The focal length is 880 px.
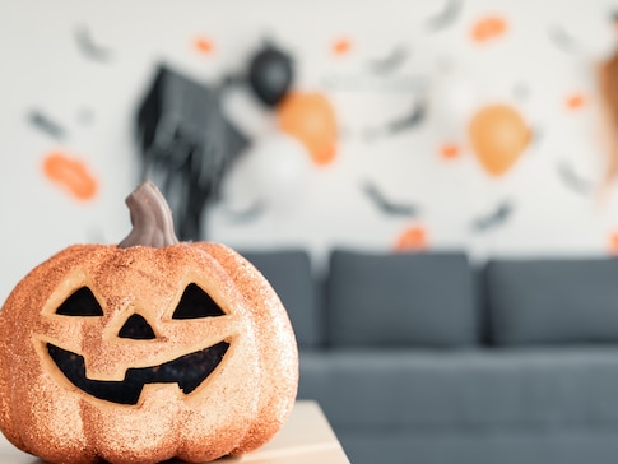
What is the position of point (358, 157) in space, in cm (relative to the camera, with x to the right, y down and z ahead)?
(22, -33, 388)

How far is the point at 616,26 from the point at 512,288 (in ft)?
4.45

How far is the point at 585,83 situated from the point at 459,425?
1.91 metres

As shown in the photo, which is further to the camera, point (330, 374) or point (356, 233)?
point (356, 233)

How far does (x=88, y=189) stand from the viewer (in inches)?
153

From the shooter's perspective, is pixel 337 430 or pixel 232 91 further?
pixel 232 91

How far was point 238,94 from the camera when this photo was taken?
3908 mm

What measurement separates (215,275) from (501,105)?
10.5 ft

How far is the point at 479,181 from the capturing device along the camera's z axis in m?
3.86

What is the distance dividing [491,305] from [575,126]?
97cm

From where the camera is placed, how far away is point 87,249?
0.88 meters

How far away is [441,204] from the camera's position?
152 inches

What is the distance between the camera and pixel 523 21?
392 centimetres

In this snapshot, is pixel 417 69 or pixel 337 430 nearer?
pixel 337 430

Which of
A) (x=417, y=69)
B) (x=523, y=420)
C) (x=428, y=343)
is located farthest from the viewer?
(x=417, y=69)

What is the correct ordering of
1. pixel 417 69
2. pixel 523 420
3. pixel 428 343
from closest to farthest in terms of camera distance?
pixel 523 420, pixel 428 343, pixel 417 69

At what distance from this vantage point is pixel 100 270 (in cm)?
82

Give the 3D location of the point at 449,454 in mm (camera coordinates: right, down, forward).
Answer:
(416, 660, 2624)

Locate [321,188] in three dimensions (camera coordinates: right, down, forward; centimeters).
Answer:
(6, -19, 386)

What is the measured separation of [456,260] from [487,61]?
3.26 feet

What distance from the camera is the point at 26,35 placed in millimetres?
3948

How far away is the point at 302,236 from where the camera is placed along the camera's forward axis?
384cm

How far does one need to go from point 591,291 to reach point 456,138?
0.92m
